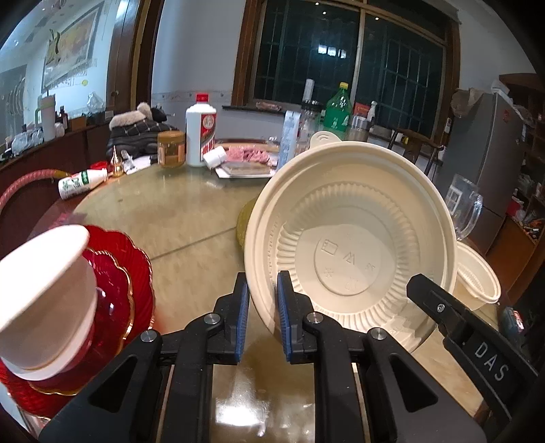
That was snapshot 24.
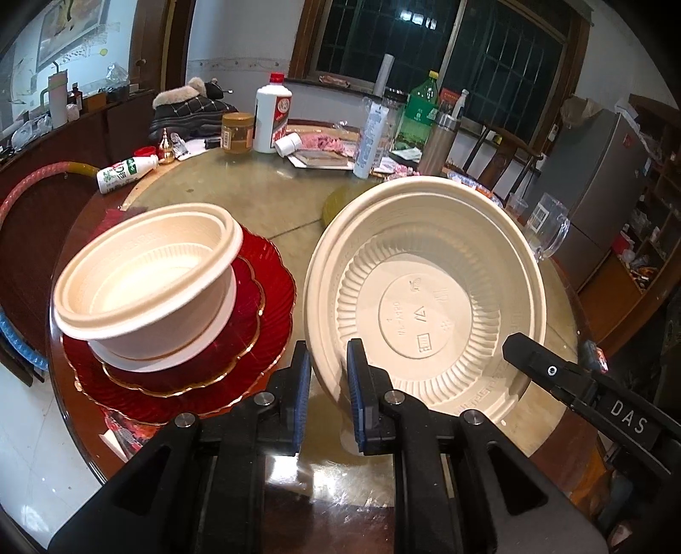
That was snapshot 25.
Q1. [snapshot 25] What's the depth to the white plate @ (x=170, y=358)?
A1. 5.4 in

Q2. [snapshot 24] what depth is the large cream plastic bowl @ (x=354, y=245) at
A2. 6.0 in

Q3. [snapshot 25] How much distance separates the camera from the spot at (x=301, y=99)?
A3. 55.2 in

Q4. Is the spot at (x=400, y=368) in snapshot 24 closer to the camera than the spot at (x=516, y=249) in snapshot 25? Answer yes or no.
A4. yes

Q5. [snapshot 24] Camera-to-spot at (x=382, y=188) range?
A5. 5.6 in

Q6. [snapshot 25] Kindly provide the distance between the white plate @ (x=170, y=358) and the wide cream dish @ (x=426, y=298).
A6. 6.6 in

